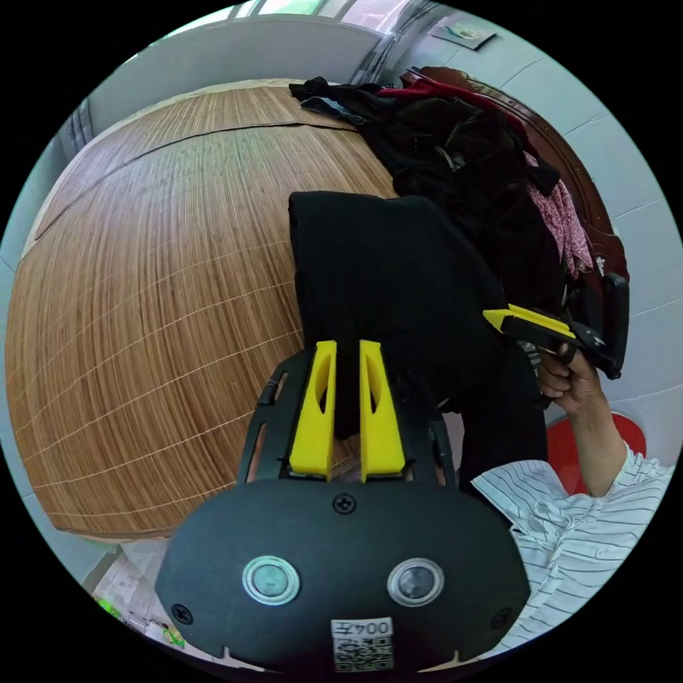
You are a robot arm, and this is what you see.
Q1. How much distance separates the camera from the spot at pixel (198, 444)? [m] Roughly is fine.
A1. That's 0.19 meters.

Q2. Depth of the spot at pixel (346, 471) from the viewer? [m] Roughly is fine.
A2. Looks like 0.24 meters.

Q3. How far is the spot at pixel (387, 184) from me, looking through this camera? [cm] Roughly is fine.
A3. About 39 centimeters.

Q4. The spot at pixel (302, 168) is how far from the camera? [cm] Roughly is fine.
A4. That's 32 centimeters.

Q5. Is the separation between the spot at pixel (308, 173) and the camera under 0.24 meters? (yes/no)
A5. no

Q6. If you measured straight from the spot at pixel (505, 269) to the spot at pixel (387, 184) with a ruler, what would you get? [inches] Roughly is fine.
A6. Around 14 inches.

